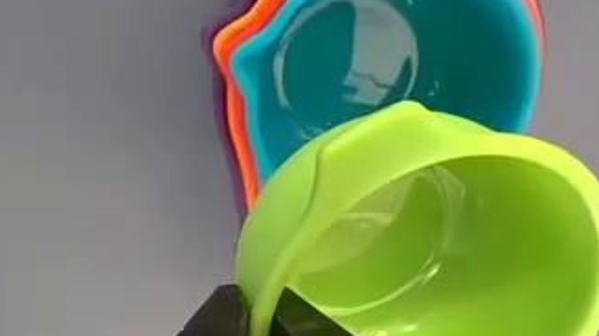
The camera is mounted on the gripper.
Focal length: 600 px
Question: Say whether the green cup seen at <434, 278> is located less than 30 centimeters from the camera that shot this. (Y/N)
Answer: Y

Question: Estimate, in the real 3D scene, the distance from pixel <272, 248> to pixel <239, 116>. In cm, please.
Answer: Around 6.6 centimeters

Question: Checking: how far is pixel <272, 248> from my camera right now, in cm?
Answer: Around 9.9 centimeters

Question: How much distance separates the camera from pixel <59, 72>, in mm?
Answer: Around 199 millimeters

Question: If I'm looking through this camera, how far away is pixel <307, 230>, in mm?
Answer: Around 95 millimeters

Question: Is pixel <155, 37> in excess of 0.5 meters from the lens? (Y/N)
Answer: N

